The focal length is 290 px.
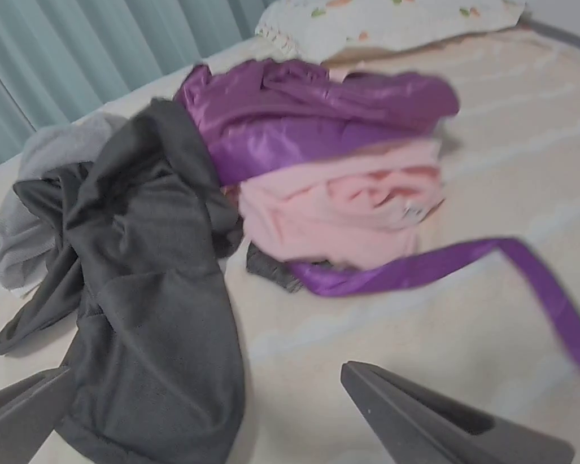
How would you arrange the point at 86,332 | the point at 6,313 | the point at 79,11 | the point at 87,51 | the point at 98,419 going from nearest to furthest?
1. the point at 98,419
2. the point at 86,332
3. the point at 6,313
4. the point at 79,11
5. the point at 87,51

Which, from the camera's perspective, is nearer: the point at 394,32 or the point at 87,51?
the point at 394,32

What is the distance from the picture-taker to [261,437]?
0.132 m

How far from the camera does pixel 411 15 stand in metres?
0.424

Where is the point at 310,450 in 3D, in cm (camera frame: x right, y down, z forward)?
(1.6, 10.4, 12.5)

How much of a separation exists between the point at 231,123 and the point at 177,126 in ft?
0.150

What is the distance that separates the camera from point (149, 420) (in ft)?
0.426

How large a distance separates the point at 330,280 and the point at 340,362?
49 millimetres

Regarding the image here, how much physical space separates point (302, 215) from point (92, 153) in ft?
0.874

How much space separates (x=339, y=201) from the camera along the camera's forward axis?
0.191 meters

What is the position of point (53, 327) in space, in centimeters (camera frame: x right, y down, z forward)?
(-20.7, 9.1, 19.9)

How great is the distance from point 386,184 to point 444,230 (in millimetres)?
50

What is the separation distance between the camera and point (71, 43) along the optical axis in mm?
923

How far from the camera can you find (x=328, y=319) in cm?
17.6

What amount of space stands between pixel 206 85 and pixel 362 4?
0.363m

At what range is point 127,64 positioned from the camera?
3.543ft

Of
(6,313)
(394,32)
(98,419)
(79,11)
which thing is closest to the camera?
(98,419)

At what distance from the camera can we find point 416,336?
157 millimetres

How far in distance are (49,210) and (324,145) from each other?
0.829 ft

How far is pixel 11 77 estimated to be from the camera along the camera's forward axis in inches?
35.06

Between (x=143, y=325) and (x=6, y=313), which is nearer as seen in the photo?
(x=143, y=325)

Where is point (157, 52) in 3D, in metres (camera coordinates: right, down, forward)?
(-0.552, -0.821, 1.091)
